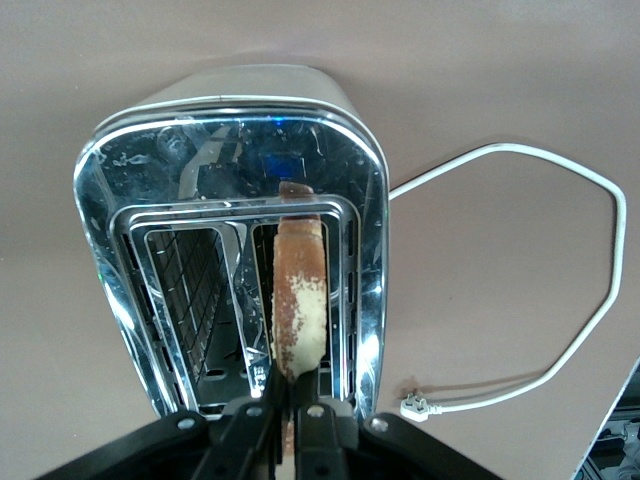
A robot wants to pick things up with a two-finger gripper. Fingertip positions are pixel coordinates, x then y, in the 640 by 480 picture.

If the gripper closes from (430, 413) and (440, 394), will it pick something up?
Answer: Yes

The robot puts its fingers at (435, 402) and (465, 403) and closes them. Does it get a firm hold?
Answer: No

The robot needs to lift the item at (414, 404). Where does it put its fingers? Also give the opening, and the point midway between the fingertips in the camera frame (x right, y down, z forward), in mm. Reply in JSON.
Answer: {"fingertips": [[397, 414], [453, 393]], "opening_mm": 84, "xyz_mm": [141, 223, 529]}

